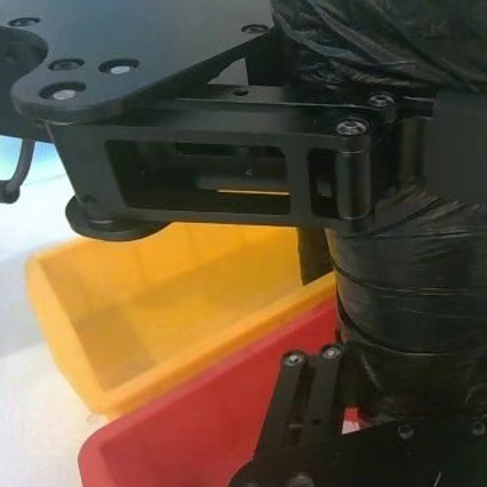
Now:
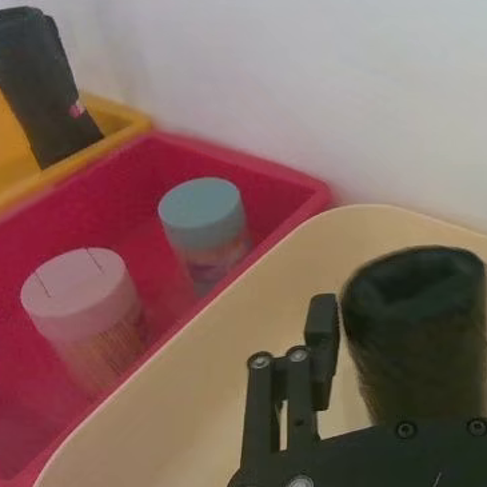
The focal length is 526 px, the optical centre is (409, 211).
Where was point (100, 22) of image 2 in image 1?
hidden
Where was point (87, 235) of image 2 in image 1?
hidden
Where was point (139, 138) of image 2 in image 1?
hidden
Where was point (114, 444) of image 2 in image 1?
out of view
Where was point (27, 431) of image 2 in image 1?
out of view
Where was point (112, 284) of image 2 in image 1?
out of view
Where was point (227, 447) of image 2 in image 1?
out of view
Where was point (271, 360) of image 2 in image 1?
on the gripper
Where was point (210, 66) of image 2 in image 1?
out of view
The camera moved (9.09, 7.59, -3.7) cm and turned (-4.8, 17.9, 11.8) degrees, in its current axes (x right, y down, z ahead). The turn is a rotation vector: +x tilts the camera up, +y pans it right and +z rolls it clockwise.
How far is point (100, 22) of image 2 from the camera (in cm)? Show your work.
Same point in image 1: hidden, so can't triangulate
Depth by eye ≈ 40.2 cm
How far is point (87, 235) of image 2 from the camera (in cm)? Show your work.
Same point in image 1: hidden, so can't triangulate
Depth by eye ≈ 38.3 cm
